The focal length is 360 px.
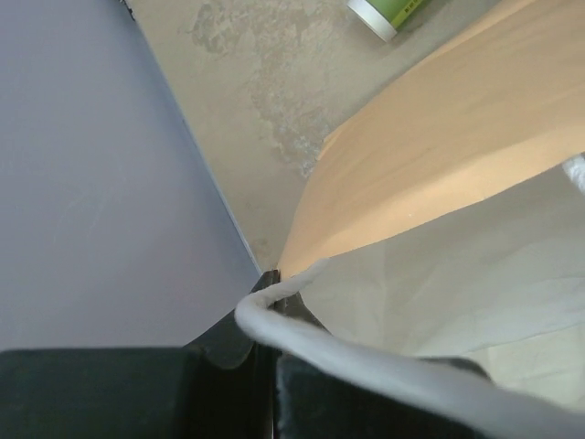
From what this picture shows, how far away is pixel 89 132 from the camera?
40.7cm

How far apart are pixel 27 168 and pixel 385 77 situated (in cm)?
38.2

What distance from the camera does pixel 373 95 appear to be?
421 millimetres

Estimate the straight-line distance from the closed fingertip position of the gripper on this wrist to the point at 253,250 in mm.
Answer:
357

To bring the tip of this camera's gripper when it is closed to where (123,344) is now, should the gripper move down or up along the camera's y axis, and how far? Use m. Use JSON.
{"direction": "down", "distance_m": 0.087}

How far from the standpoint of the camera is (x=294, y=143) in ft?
1.523

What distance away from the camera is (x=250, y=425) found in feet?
0.197

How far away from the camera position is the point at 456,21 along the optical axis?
1.248 ft

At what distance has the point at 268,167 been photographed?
1.580ft

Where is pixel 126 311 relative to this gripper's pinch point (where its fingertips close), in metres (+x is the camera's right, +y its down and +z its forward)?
(-0.157, 0.061, 0.193)

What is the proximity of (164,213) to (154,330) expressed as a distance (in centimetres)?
15.1

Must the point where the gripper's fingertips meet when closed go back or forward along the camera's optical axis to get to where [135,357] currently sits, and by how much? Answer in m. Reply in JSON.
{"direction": "back", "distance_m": 0.115}

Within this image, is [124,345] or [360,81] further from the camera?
[360,81]

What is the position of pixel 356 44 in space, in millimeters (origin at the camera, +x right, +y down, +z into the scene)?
(70, -213, 423)

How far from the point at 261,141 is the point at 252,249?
149 millimetres

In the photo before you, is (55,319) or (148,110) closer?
(55,319)

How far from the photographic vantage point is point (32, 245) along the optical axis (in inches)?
11.76

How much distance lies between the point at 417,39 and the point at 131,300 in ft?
1.359

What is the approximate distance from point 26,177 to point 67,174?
0.040m

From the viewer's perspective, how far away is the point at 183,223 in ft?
1.525

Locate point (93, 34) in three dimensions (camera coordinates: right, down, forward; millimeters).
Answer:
(-289, -265, 497)

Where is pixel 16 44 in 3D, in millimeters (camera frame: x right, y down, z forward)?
(-305, -193, 382)

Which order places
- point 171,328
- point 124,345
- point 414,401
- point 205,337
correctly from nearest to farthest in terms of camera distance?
1. point 414,401
2. point 205,337
3. point 124,345
4. point 171,328

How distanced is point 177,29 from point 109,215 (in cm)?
31.2

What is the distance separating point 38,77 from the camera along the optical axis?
15.17 inches

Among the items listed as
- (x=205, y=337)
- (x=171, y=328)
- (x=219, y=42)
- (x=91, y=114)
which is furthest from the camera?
(x=219, y=42)

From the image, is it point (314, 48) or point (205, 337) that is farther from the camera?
point (314, 48)
